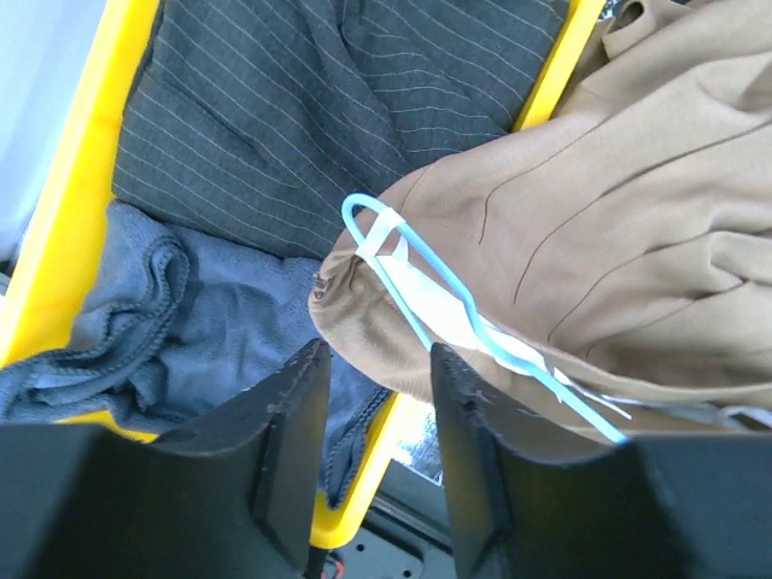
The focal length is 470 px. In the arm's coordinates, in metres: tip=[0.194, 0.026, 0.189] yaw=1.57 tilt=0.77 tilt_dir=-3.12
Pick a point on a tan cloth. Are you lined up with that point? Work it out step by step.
Tan cloth: at (604, 229)
Where the gripper would land, going straight down: (388, 315)
Error right in the image ≈ 0.122 m
Error up in the image ≈ 0.046 m
Image right, in the arm's axes = (cos(yaw), sin(yaw)) = (cos(1.57), sin(1.57)) = (0.001, 1.000)
Image up, in the arm's axes = (-sin(yaw), cos(yaw)) = (-1.000, 0.001)
Move = error right × image right + error up × image up = 0.122 × (0.001, 1.000) + 0.046 × (-1.000, 0.001) = (-0.046, 0.122) m
New position = tip + move = (0.194, 0.026) + (-0.046, 0.122) = (0.148, 0.148) m
Distance to move = √((-0.046)² + 0.122²) = 0.130 m
Lined up (within 0.02 m)? 0.130 ≥ 0.02, so no
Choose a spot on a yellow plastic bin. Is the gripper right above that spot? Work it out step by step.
Yellow plastic bin: at (54, 274)
Where the gripper would land, going straight down: (388, 315)
Error right in the image ≈ -0.201 m
Error up in the image ≈ 0.016 m
Image right, in the arm's axes = (cos(yaw), sin(yaw)) = (cos(1.57), sin(1.57)) = (0.001, 1.000)
Image up, in the arm's axes = (-sin(yaw), cos(yaw)) = (-1.000, 0.001)
Move = error right × image right + error up × image up = -0.201 × (0.001, 1.000) + 0.016 × (-1.000, 0.001) = (-0.016, -0.201) m
New position = tip + move = (0.194, 0.026) + (-0.016, -0.201) = (0.178, -0.175) m
Distance to move = √((-0.016)² + (-0.201)²) = 0.202 m
Lined up (within 0.02 m)? 0.202 ≥ 0.02, so no
